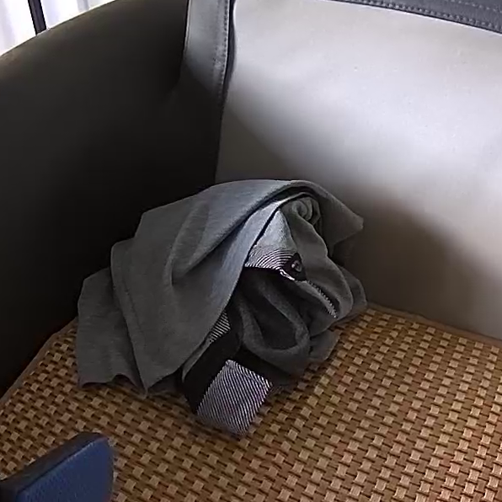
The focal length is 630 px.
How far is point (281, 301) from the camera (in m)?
0.572
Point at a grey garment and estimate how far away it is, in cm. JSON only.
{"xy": [231, 270], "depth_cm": 56.4}
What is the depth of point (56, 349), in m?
0.598
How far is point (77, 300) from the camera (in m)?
0.648
